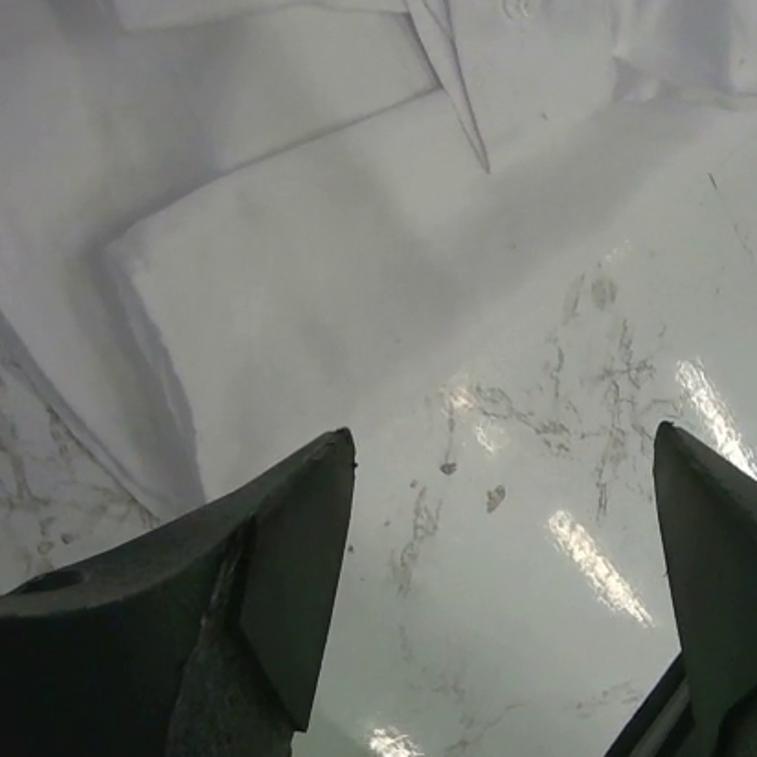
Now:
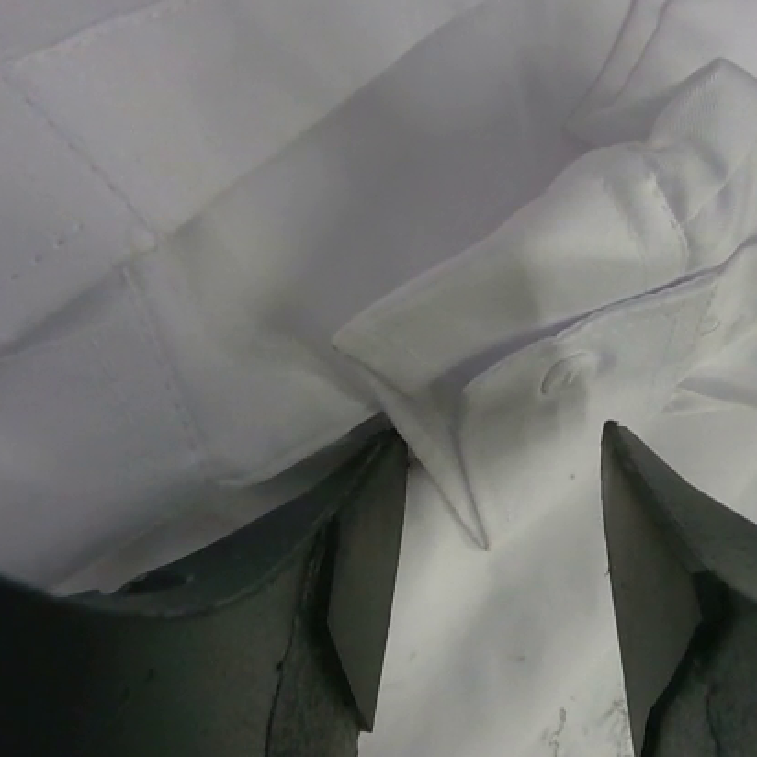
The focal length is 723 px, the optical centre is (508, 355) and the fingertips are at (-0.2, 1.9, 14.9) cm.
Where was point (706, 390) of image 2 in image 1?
[638, 61]
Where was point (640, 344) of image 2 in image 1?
out of view
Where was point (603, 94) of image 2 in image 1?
out of view
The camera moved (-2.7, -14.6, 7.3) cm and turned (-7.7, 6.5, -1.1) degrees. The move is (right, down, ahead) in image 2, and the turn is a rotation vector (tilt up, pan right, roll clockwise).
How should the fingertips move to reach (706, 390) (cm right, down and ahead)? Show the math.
In image 1: (638, 61)
Lens distortion: small
With the camera's turn undone = (638, 61) rotated by (7.7, -6.5, 1.1) degrees = (567, -52)
Disparity in y = -52 − 390 = -442 px
Pixels from centre = -52 − 355 = -407 px
Depth = (focal length × move down − pixels from centre × move ahead) / disparity = (723 × (-14.6) − (-407) × 7.3) / (-442) = (-10555.8 − (-2971.1)) / (-442) = -7584.7 / (-442) = 17.2 cm
Right of the camera = (x − centre x) × depth / focal length = (706 − 508) × 17.2 / 723 = 4.7 cm
Down from the camera = (y − centre y) × depth / focal length = (390 − 355) × 17.2 / 723 = 0.8 cm
Offset = (right, down, depth) − fingertips = (4.7, 0.8, 17.2) − (-0.2, 1.9, 14.9) = (4.9, -1.1, 2.3) cm
Would the fingertips close on that exact spot? no
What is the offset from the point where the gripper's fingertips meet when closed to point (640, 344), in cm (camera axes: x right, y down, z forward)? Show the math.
In image 1: out of view, so can't triangulate
Depth ≈ 14.6 cm
Right of the camera = (x − centre x) × depth / focal length = (640 − 508) × 14.6 / 723 = 2.7 cm
Down from the camera = (y − centre y) × depth / focal length = (344 − 355) × 14.6 / 723 = -0.2 cm
Offset = (right, down, depth) − fingertips = (2.7, -0.2, 14.6) − (-0.2, 1.9, 14.9) = (2.9, -2.1, -0.3) cm
Would the fingertips close on that exact spot? maybe
